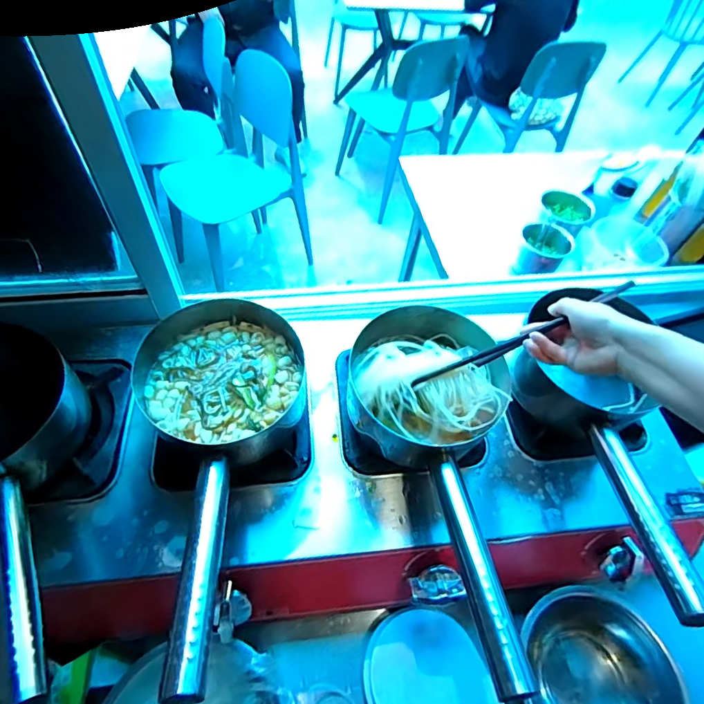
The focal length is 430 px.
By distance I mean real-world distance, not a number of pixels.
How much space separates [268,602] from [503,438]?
1.146 feet

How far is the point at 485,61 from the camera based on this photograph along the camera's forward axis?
6.658 ft

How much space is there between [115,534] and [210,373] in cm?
19.8

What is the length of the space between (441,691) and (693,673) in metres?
0.334

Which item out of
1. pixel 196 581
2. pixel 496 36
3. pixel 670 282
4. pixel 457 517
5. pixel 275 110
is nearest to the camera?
pixel 196 581

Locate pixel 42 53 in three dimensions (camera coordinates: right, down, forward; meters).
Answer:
(-0.289, -0.278, 0.401)

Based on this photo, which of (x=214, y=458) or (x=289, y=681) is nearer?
(x=214, y=458)

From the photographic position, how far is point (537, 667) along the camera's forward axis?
0.510 metres

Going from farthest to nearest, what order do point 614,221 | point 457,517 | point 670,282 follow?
point 614,221
point 670,282
point 457,517

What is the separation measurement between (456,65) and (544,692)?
1.996 meters

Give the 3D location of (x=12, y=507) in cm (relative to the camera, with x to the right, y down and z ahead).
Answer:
(-31.0, 14.2, 39.1)

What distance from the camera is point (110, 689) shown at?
17.13 inches

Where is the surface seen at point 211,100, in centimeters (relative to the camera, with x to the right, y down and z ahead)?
(-69.0, -123.3, 210.5)

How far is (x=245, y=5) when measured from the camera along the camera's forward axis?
6.202 feet

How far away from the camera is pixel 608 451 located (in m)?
0.468

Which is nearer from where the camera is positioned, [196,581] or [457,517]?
[196,581]

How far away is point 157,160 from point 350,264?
897mm

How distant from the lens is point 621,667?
0.516 metres

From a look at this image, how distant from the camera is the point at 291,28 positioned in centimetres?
213.2

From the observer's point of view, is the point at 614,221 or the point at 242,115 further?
the point at 242,115

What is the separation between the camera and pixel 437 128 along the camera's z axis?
6.687ft

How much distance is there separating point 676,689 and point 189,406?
0.634 meters

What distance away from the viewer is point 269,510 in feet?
1.615
